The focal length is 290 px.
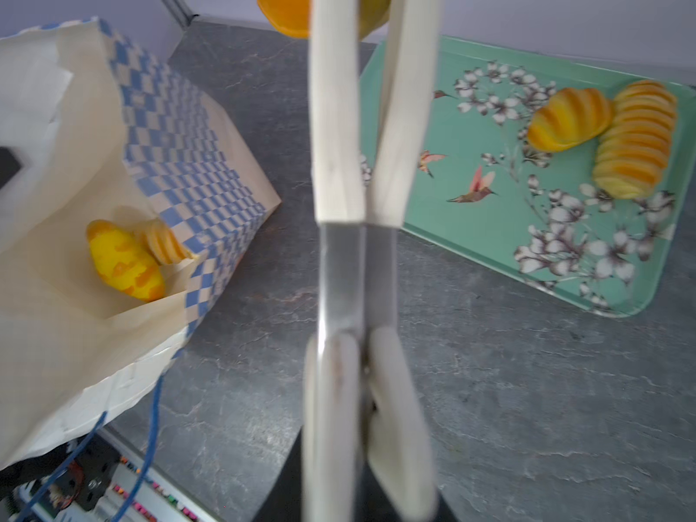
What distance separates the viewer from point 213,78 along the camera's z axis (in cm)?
58.7

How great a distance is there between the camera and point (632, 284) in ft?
1.085

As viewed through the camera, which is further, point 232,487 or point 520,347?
point 232,487

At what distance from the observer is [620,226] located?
1.139ft

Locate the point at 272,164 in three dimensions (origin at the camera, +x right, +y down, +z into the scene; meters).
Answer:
(-0.128, -0.155, 0.497)

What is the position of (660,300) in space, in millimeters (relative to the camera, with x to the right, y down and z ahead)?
(351, 42, 324)

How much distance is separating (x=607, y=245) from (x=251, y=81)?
62.3 cm

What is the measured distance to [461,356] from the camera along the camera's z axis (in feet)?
1.174

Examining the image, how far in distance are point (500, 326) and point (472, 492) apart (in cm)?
17.1

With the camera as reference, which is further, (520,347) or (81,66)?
(520,347)

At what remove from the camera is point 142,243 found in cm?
41.0

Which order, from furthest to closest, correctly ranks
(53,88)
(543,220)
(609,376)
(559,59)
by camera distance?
(559,59), (543,220), (609,376), (53,88)

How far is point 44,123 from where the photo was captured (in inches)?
8.87

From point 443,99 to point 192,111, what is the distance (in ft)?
1.160

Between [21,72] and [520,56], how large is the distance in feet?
1.838

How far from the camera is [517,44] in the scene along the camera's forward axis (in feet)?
1.459

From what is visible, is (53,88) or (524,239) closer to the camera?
(53,88)

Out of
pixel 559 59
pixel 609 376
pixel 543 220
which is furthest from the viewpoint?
pixel 559 59

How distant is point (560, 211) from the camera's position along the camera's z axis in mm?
367

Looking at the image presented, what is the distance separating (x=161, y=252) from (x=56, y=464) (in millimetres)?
313

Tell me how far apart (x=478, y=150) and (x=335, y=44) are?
0.413 m

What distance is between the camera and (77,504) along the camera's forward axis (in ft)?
1.364

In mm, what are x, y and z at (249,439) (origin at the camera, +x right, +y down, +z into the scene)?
(-128, 217, 392)
